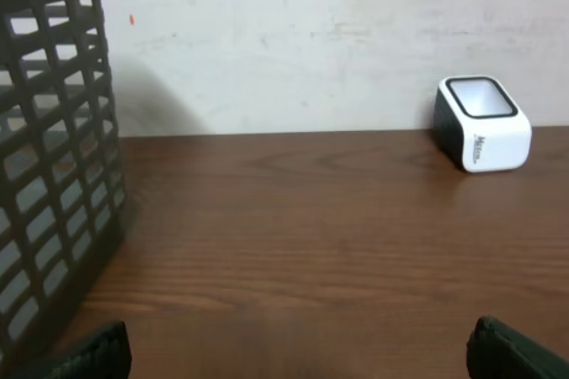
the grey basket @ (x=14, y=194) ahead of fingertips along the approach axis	13.1 centimetres.
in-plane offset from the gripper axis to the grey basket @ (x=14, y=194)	16.0 centimetres left and 2.6 centimetres down.
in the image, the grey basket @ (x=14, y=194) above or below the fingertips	Above.
